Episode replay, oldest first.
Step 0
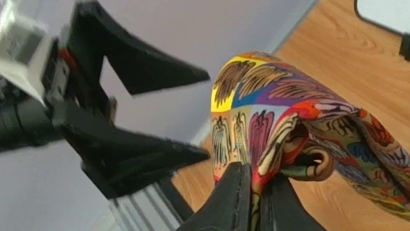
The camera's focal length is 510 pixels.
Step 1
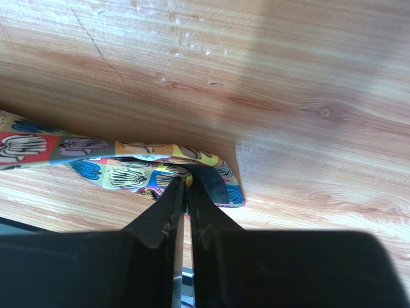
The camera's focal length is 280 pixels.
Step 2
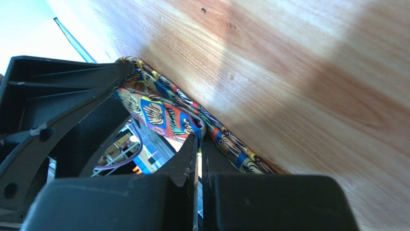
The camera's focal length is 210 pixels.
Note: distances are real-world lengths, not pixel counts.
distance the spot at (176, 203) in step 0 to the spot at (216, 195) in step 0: 75.5 cm
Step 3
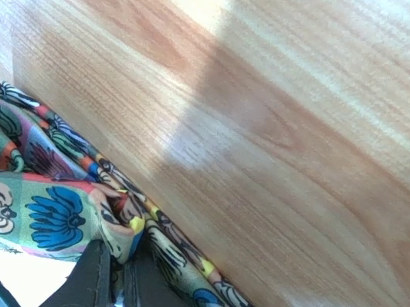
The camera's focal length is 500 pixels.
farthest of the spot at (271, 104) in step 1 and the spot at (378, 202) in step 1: the spot at (378, 202) in step 1
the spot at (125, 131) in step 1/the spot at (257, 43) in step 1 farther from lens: the spot at (125, 131) in step 1
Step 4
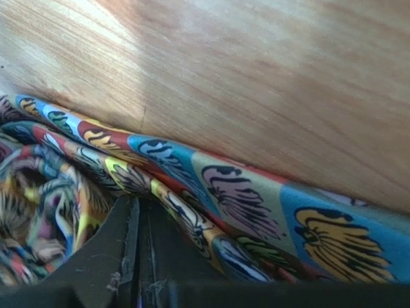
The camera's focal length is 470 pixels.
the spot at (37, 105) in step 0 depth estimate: 39.6 cm
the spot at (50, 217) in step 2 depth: 3.1 cm
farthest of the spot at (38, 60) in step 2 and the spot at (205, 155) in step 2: the spot at (38, 60) in step 2
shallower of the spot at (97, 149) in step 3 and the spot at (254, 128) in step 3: the spot at (254, 128) in step 3
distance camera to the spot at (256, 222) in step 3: 11.1 cm
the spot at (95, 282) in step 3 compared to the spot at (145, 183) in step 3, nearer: the spot at (95, 282) in step 3
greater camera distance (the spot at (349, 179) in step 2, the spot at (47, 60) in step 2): the spot at (47, 60) in step 2
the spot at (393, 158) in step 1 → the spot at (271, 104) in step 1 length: 5.2 cm
